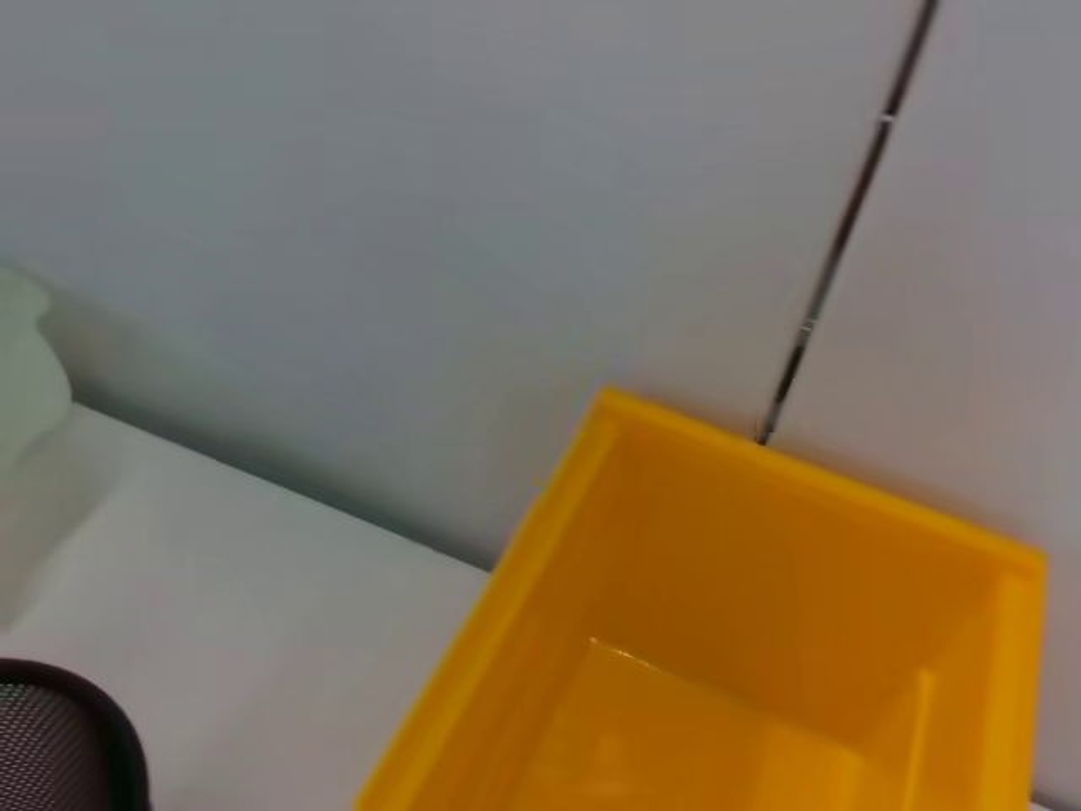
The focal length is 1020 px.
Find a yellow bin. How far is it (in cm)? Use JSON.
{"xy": [718, 625], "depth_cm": 37.0}
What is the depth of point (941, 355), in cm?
29.7
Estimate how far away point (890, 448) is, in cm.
32.3
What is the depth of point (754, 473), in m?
0.325
